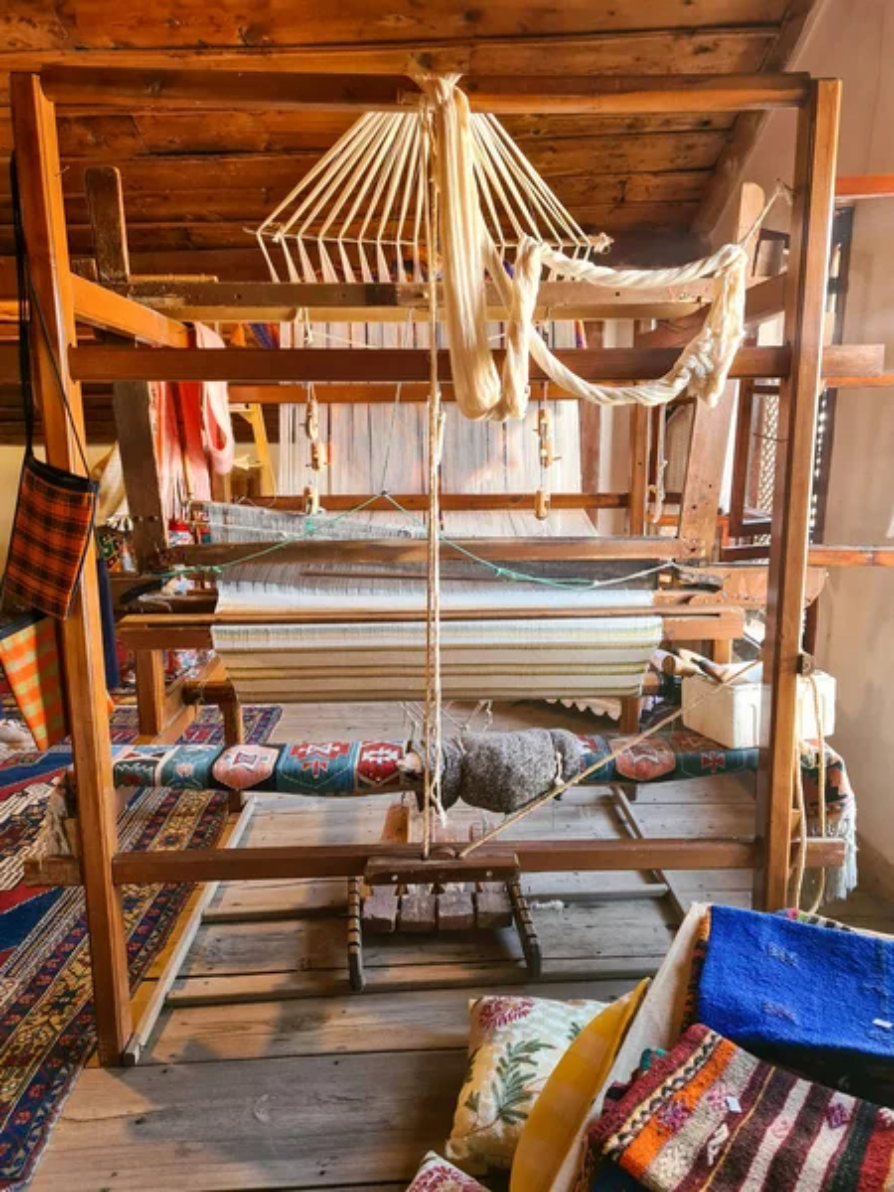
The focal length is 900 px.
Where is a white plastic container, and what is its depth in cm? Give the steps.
Location: (745, 710)
Edges: (684, 710), (833, 708)
Apparent span = sqrt((833 - 684)**2 + (710 - 708)**2) = 149 px
Real span ~ 37.1 cm
Depth = focal length * real span / apparent span = 900 * 37.1 / 149 = 224.1 cm
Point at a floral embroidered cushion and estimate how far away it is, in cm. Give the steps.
Location: (509, 1071)
Edges: (463, 1165), (545, 998)
Apparent span = sqrt((545 - 463)**2 + (1165 - 998)**2) = 186 px
Real span ~ 34.3 cm
Depth = focal length * real span / apparent span = 900 * 34.3 / 186 = 166.0 cm
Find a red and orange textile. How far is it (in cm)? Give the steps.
Location: (205, 424)
Edges: (203, 324), (205, 499)
Apparent span = sqrt((205 - 203)**2 + (499 - 324)**2) = 175 px
Real span ~ 45.3 cm
Depth = focal length * real span / apparent span = 900 * 45.3 / 175 = 233.0 cm
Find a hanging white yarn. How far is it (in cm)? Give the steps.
Location: (525, 287)
Edges: (442, 223), (716, 398)
Apparent span = sqrt((716 - 442)**2 + (398 - 223)**2) = 325 px
Real span ~ 53.2 cm
Depth = focal length * real span / apparent span = 900 * 53.2 / 325 = 147.3 cm
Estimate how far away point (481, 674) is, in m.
2.006
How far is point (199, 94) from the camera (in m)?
1.531
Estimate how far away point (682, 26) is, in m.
3.104
